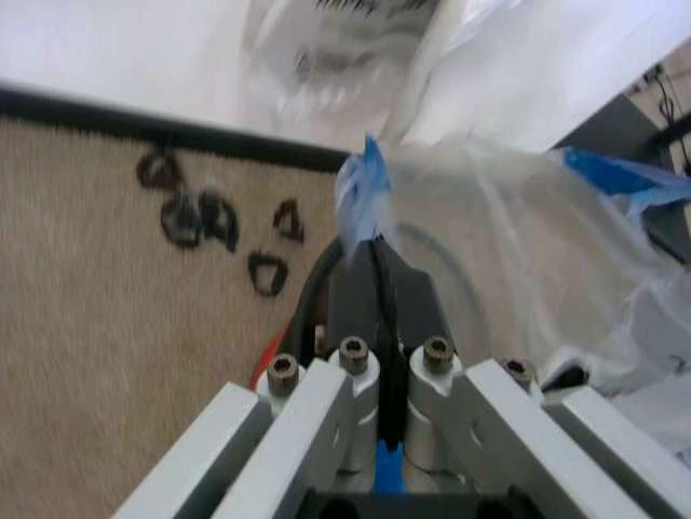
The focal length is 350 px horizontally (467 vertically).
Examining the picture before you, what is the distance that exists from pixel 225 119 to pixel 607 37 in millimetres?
579

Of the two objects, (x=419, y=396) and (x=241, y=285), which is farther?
(x=241, y=285)

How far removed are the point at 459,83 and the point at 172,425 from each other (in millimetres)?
547

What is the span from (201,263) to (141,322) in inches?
3.86

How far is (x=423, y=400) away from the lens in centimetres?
8.8

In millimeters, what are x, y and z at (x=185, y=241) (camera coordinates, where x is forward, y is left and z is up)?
(506, 230, 21)

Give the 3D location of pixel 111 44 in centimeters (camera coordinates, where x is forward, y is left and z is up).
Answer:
(39.9, 26.7, 18.5)

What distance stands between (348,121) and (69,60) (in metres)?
0.37

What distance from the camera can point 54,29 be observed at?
0.38 metres

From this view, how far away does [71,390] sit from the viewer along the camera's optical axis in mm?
403

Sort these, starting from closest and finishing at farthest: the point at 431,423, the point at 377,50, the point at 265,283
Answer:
1. the point at 431,423
2. the point at 377,50
3. the point at 265,283

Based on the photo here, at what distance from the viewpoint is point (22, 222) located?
1.398 feet

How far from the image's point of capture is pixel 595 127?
3.524ft

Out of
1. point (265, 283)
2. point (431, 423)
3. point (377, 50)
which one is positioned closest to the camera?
point (431, 423)

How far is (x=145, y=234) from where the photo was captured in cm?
48.7

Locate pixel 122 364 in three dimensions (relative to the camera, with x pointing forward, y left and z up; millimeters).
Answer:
(433, 276, -97)

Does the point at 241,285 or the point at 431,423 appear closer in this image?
the point at 431,423

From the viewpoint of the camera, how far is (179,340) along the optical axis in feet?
1.55

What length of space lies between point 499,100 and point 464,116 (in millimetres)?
57

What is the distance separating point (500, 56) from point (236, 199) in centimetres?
43.3

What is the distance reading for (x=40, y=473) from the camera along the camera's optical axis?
372 mm

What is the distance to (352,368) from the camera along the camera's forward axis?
8.8 cm

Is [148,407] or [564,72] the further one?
[564,72]
